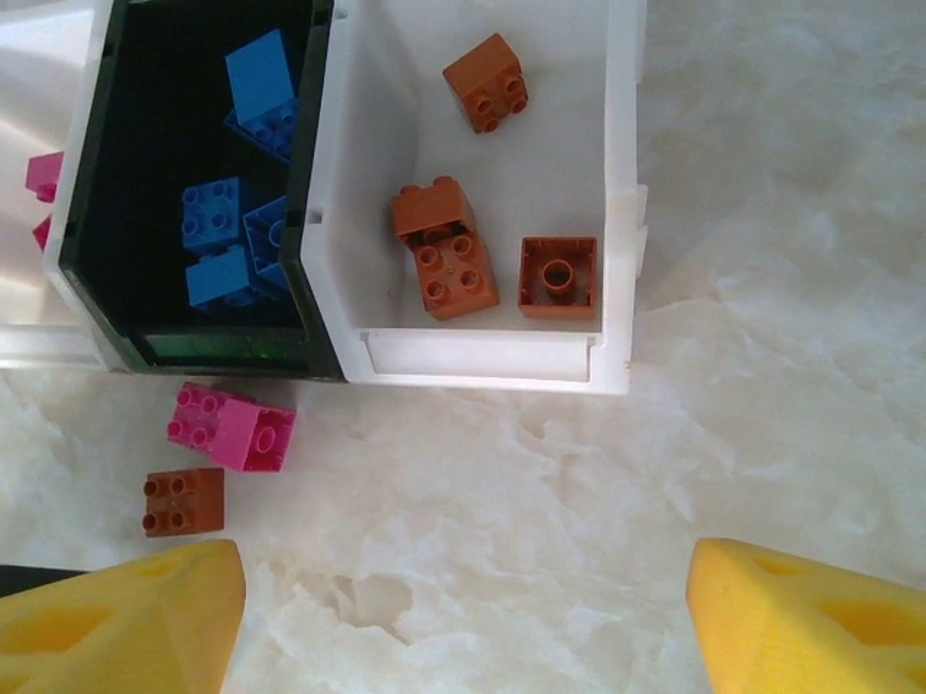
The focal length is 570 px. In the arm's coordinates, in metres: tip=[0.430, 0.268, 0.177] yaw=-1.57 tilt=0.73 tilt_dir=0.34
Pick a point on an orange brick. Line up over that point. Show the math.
Orange brick: pixel (486, 78)
Where the gripper would land: (573, 518)
Error right in the picture ≈ -0.025 m
Error up in the picture ≈ 0.195 m
Picture right, in the arm's axes = (cos(yaw), sin(yaw)) = (cos(-1.57), sin(-1.57)) = (0.001, -1.000)
Picture up, in the arm's axes = (-sin(yaw), cos(yaw)) = (1.000, 0.001)
Move = error right × picture right + error up × picture up = -0.025 × (0.001, -1.000) + 0.195 × (1.000, 0.001) = (0.195, 0.025) m
Target = tip + move = (0.430, 0.268) + (0.195, 0.025) = (0.625, 0.293) m
Distance to move = √(0.195² + 0.025²) = 0.197 m
Lined up to begin with (within 0.02 m)? 0.197 ≥ 0.02, so no
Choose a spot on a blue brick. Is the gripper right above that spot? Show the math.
Blue brick: pixel (258, 65)
Where the gripper would land: (573, 518)
Error right in the picture ≈ -0.129 m
Error up in the picture ≈ 0.208 m
Picture right, in the arm's axes = (cos(yaw), sin(yaw)) = (cos(-1.57), sin(-1.57)) = (0.001, -1.000)
Picture up, in the arm's axes = (-sin(yaw), cos(yaw)) = (1.000, 0.001)
Move = error right × picture right + error up × picture up = -0.129 × (0.001, -1.000) + 0.208 × (1.000, 0.001) = (0.208, 0.129) m
Target = tip + move = (0.430, 0.268) + (0.208, 0.129) = (0.638, 0.397) m
Distance to move = √(0.208² + 0.129²) = 0.245 m
Lined up (within 0.02 m)? 0.245 ≥ 0.02, so no
